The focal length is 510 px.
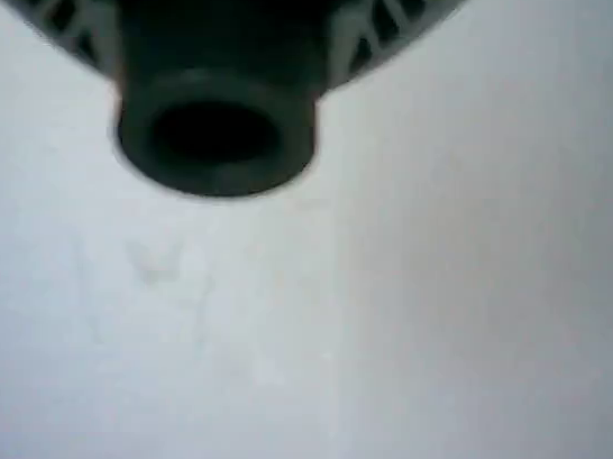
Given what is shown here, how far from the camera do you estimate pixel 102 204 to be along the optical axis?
25.4 centimetres

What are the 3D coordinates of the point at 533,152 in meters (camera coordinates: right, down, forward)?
(0.109, -0.037, 0.243)

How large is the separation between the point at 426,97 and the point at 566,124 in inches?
2.67

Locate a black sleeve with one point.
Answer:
(217, 134)

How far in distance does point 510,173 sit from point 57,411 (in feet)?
0.797

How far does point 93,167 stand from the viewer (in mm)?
256

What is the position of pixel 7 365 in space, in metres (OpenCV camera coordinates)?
(-0.144, 0.065, 0.249)

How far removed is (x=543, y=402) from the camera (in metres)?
0.231

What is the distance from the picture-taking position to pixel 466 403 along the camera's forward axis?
23.3 centimetres

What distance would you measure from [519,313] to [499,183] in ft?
0.203

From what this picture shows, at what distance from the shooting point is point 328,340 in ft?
0.786

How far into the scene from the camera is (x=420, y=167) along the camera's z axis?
0.246m

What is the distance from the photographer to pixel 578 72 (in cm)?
24.6

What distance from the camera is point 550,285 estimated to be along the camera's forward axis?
0.774ft

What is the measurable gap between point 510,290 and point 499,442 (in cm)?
6.9
